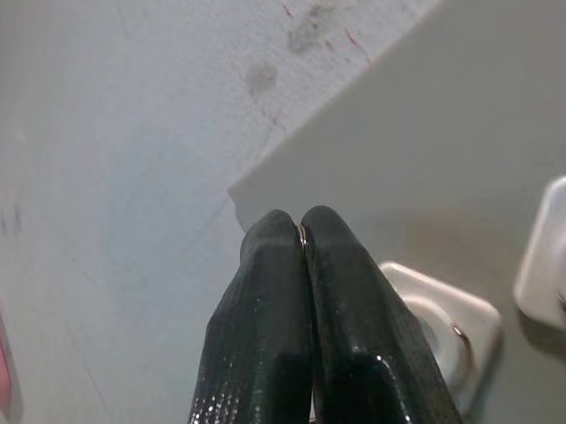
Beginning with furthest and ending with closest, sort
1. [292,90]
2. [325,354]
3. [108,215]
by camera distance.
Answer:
1. [108,215]
2. [292,90]
3. [325,354]

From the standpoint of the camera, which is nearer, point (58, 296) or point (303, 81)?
point (303, 81)

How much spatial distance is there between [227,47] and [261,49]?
0.075 ft

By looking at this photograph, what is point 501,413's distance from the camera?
0.112 metres

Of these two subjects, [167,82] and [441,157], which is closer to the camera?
[441,157]

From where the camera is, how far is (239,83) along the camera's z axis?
0.589ft

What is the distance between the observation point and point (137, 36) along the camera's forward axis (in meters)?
0.231

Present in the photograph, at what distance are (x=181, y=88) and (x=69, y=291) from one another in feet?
0.709

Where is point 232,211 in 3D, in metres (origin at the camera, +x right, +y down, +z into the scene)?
(-0.024, 0.000, 0.183)

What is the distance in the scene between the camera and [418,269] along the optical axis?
0.401ft

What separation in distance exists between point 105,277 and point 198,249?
113mm

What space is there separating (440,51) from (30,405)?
1.610ft

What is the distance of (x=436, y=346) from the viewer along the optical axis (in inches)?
4.65

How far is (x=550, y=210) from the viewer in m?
0.095

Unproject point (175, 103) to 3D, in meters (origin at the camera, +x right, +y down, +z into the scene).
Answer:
(-0.059, -0.059, 0.212)

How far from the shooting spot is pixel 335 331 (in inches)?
2.41

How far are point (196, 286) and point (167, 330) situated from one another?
0.139 ft

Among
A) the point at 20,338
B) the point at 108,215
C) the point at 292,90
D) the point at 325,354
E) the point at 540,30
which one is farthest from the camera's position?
the point at 20,338

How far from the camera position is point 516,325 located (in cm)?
10.8

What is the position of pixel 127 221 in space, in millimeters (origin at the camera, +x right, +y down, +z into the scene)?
(-101, 6, 251)

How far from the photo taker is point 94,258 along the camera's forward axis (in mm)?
287

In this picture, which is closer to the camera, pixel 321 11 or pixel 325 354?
pixel 325 354
